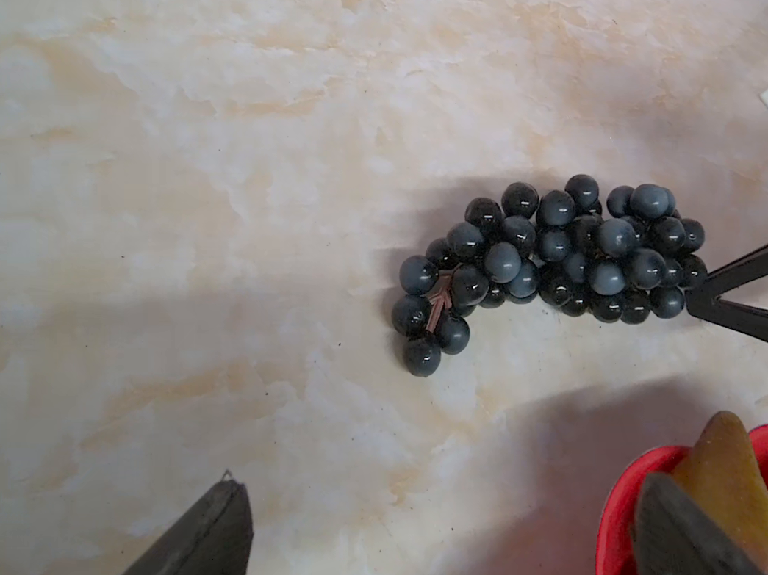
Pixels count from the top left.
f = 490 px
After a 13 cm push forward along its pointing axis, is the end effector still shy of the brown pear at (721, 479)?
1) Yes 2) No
2) No
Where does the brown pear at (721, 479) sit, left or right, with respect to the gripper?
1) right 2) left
1) right
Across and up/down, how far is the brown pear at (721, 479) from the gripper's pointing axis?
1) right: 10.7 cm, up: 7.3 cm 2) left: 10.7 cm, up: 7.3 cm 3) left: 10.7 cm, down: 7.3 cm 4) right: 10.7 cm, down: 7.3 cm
4) right: 10.7 cm, down: 7.3 cm
